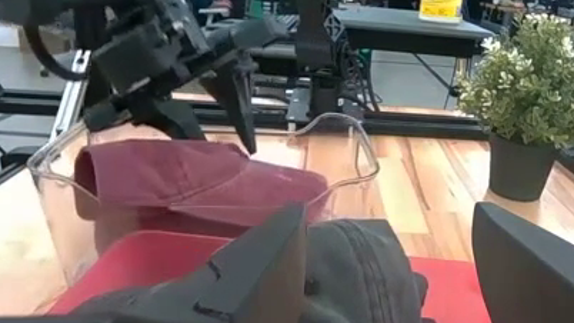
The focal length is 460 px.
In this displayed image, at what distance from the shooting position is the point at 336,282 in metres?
0.249

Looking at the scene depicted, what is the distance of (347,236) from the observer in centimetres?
26.4

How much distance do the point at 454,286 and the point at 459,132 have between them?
19.55 inches

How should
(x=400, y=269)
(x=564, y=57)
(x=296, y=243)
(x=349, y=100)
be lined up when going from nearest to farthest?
(x=296, y=243)
(x=400, y=269)
(x=564, y=57)
(x=349, y=100)

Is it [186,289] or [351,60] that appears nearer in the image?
[186,289]

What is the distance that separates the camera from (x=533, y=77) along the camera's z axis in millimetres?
447

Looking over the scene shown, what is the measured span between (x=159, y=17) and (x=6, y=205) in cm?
29.7

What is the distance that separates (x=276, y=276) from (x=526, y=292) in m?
0.044

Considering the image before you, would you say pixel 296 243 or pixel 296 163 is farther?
pixel 296 163

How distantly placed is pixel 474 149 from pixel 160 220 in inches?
20.90

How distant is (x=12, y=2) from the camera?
31.4 cm

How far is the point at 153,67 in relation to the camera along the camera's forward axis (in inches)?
14.03

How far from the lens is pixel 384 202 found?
53.6 centimetres

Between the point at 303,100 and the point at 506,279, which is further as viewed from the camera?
the point at 303,100

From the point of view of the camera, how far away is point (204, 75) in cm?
38.8

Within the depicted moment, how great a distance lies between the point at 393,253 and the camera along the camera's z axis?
0.871 feet

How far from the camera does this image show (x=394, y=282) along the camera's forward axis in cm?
25.3

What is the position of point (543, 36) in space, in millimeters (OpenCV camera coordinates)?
(268, -130, 448)

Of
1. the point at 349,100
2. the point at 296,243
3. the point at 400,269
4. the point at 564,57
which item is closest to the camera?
the point at 296,243

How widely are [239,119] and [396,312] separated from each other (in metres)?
0.216

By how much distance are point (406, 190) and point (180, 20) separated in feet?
1.104

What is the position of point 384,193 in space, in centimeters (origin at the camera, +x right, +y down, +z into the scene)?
(12.0, 3.9, 55.6)

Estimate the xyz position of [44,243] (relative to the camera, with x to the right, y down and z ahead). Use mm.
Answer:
(-215, 73, 454)
